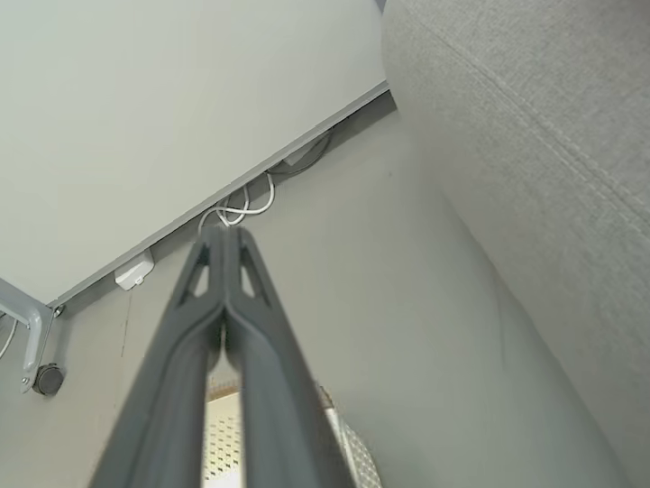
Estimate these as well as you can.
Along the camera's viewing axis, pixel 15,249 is 80.2 centimeters out.
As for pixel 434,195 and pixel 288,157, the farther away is pixel 288,157.
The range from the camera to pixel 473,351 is 55.6 centimeters.
